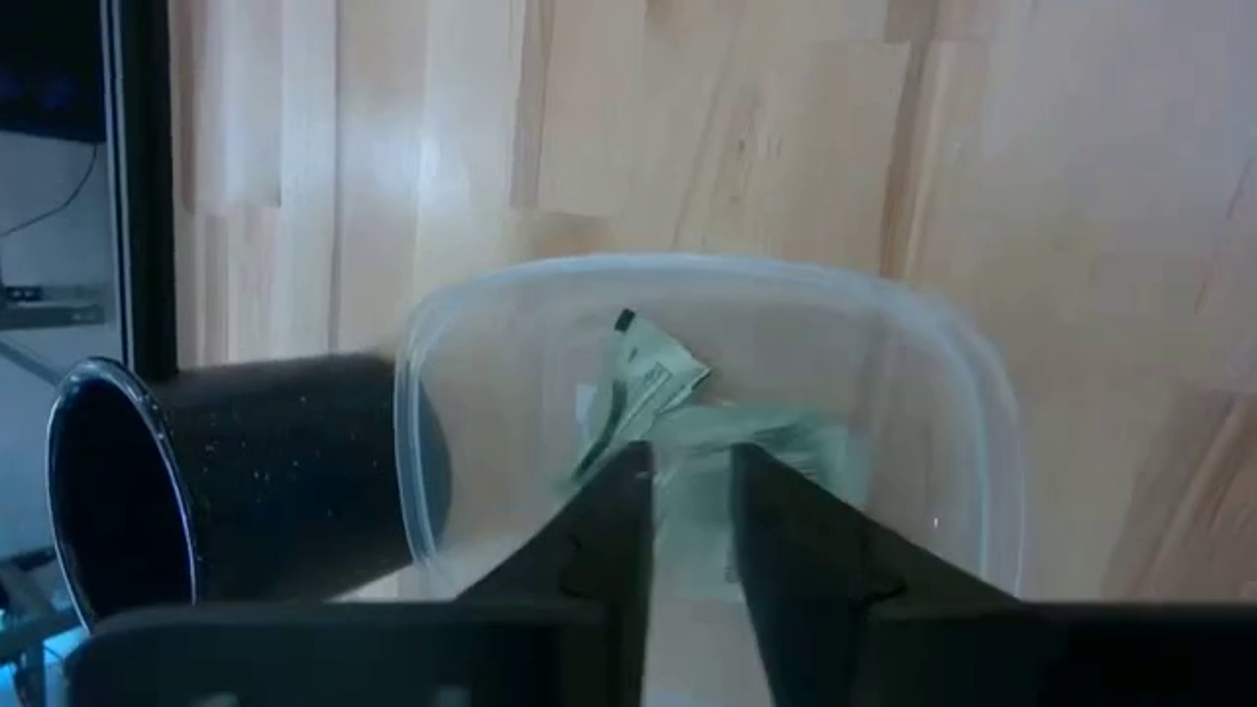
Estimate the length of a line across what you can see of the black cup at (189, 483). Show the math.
Actual size ≈ 11.0 cm
Opposite edges: (51, 496), (395, 464)
Size in the image = √((395 − 51)² + (496 − 464)²) = 345 px
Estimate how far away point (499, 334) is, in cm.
21.4
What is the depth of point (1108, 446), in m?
0.13
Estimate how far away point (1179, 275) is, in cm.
12.1
